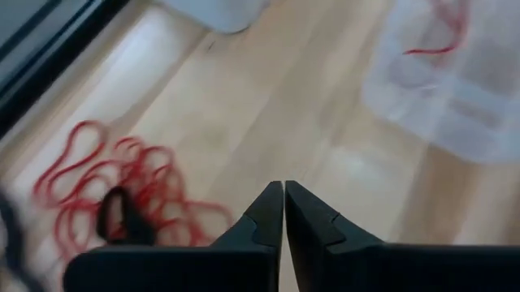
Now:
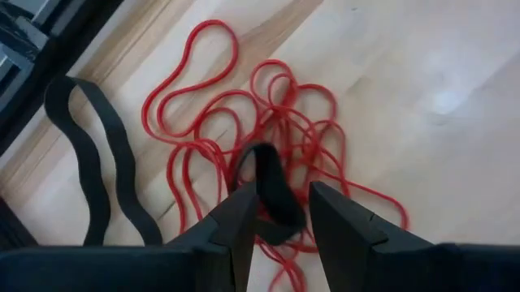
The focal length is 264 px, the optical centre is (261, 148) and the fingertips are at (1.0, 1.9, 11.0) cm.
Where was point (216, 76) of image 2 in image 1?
[90, 155]
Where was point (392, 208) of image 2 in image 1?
[219, 212]
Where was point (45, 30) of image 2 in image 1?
out of view
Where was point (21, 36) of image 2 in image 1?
out of view
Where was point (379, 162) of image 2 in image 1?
[205, 184]
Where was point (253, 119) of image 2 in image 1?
[118, 176]
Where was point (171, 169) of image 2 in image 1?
[57, 230]
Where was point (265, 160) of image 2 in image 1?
[127, 199]
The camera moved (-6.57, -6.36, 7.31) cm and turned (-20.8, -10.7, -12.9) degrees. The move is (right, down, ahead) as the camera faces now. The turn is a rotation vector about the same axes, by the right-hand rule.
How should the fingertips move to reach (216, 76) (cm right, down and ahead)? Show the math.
Same point in image 1: (90, 155)
Lens distortion: small
With the camera's turn undone = (90, 155) rotated by (20.8, 10.7, 12.9) degrees = (156, 27)
Parallax in x = 156 − 216 = -60 px
Pixels from centre = 156 − 261 = -105 px
Depth = (focal length × move right − pixels from centre × move ahead) ÷ parallax = (264 × (-6.57) − (-105) × 7.31) ÷ (-60) = (-1734.48 − (-767.55)) ÷ (-60) = -966.93 ÷ (-60) = 16.1 cm
Right of the camera = (x − centre x) × depth ÷ focal length = (216 − 261) × 16.1 ÷ 264 = -2.7 cm
Down from the camera = (y − centre y) × depth ÷ focal length = (76 − 148) × 16.1 ÷ 264 = -4.4 cm
Offset = (right, down, depth) − fingertips = (-2.7, -4.4, 16.1) − (1.0, 1.9, 11.0) = (-3.7, -6.3, 5.1) cm
Between the fingers? no
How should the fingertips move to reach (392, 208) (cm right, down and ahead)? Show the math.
Same point in image 1: (219, 212)
Lens distortion: small
With the camera's turn undone = (219, 212) rotated by (20.8, 10.7, 12.9) degrees = (267, 110)
Parallax in x = 267 − 392 = -125 px
Pixels from centre = 267 − 261 = 6 px
Depth = (focal length × move right − pixels from centre × move ahead) ÷ parallax = (264 × (-6.57) − 6 × 7.31) ÷ (-125) = (-1734.48 − 43.86) ÷ (-125) = -1778.34 ÷ (-125) = 14.2 cm
Right of the camera = (x − centre x) × depth ÷ focal length = (392 − 261) × 14.2 ÷ 264 = 7.0 cm
Down from the camera = (y − centre y) × depth ÷ focal length = (208 − 148) × 14.2 ÷ 264 = 3.2 cm
Offset = (right, down, depth) − fingertips = (7.0, 3.2, 14.2) − (1.0, 1.9, 11.0) = (6.0, 1.3, 3.2) cm
Between the fingers? no
